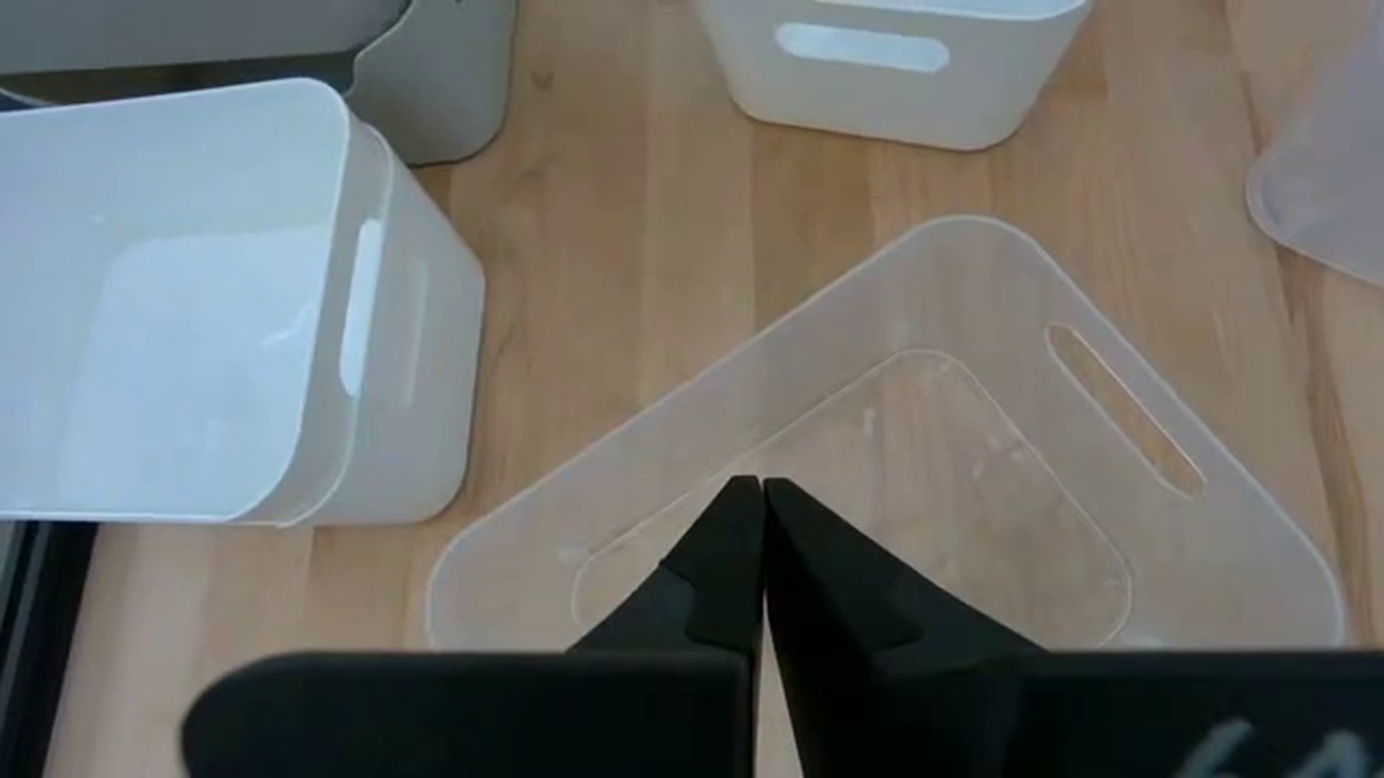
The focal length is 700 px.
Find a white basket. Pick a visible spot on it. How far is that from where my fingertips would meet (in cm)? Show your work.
Where the fingertips would meet: pixel (763, 519), depth ~ 11.0 cm
White basket: pixel (915, 72), depth ~ 23.9 cm
Ahead = object depth - fingertip depth = 23.9 - 11.0 = 12.9 cm
Right of the fingertips ~ 6.5 cm
Down from the fingertips ~ -13.1 cm
Total distance = sqrt(ahead**2 + right**2 + down**2) = sqrt(12.9**2 + 6.5**2 + (-13.1)**2) = 19.5 cm
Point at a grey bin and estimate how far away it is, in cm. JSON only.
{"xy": [411, 55], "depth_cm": 26.1}
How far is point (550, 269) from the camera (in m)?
0.305
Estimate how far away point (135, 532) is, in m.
0.314
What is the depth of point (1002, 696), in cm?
3.8
